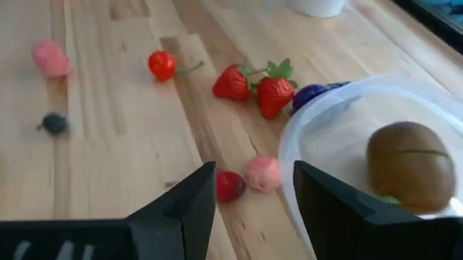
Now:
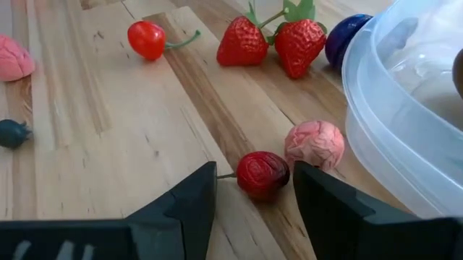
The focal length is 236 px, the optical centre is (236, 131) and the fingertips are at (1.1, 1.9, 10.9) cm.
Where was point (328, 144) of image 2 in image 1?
[269, 174]
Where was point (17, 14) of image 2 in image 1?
[56, 15]
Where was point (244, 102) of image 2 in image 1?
[226, 129]
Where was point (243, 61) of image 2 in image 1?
[231, 97]
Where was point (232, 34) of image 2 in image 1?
[226, 76]
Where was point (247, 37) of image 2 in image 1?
[236, 82]
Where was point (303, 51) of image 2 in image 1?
[274, 101]
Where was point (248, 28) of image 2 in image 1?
[238, 76]
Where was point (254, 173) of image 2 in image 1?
[223, 184]
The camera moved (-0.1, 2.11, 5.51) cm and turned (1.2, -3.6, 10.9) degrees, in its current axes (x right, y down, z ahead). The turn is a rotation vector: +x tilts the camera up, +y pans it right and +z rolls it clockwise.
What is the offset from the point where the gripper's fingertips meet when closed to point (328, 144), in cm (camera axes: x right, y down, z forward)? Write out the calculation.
Match in image 1: (269, 174)
Lens distortion: small
With the camera's turn undone = (269, 174) rotated by (-1.2, 3.6, -10.9) degrees = (293, 171)
Shift in x = 293 - 328 = -35 px
Pixels from centre = 293 - 236 = 57 px
Depth = (focal length · move right - pixels from centre · move ahead) / shift = (236 · (-0.1) - 57 · 5.51) / (-35) = (-23.6 - 314.07) / (-35) = -337.67 / (-35) = 9.6 cm
Right of the camera = (x - centre x) · depth / focal length = (328 - 236) · 9.6 / 236 = 3.7 cm
Down from the camera = (y - centre y) · depth / focal length = (144 - 131) · 9.6 / 236 = 0.5 cm
From the fingertips = (right, down, depth) - fingertips = (3.7, 0.5, 9.6) - (1.1, 1.9, 10.9) = (2.6, -1.4, -1.3) cm
Between the fingers? maybe
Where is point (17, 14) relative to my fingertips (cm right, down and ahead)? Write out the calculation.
Match in image 1: (56, 15)
Lens distortion: small
With the camera's turn undone = (56, 15) rotated by (-1.2, 3.6, -10.9) degrees = (63, 59)
Shift in x = 63 - 17 = 46 px
Pixels from centre = 63 - 236 = -173 px
Depth = (focal length · move right - pixels from centre · move ahead) / shift = (236 · (-0.1) - (-173) · 5.51) / 46 = (-23.6 - (-953.23)) / 46 = 929.63 / 46 = 20.2 cm
Right of the camera ≈ -18.9 cm
Down from the camera ≈ -10.1 cm
From the fingertips = (right, down, depth) - fingertips = (-18.9, -10.1, 20.2) - (1.1, 1.9, 10.9) = (-20.0, -12.0, 9.3) cm
Between the fingers? no
